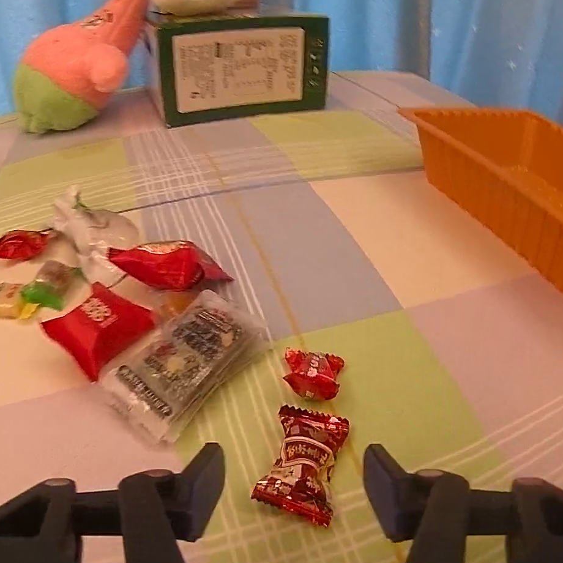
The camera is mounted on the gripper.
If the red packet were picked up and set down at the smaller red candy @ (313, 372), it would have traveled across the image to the right.
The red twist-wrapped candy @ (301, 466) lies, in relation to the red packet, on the right side of it in the image.
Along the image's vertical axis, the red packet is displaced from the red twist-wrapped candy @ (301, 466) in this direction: up.
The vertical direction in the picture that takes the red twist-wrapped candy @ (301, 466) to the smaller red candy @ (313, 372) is up.
